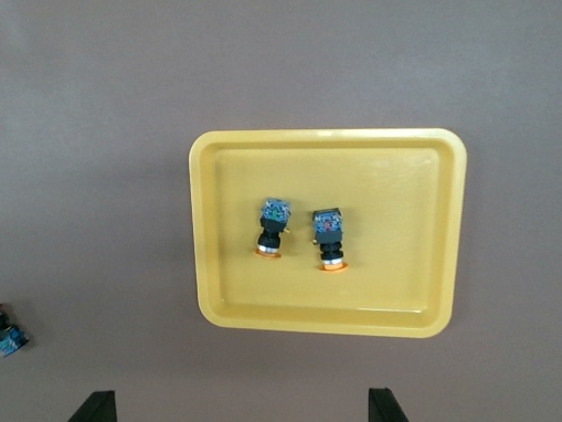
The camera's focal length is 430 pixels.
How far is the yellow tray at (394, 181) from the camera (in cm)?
54.2
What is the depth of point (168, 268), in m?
0.619
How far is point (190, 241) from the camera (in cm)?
60.2
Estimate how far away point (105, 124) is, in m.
0.581
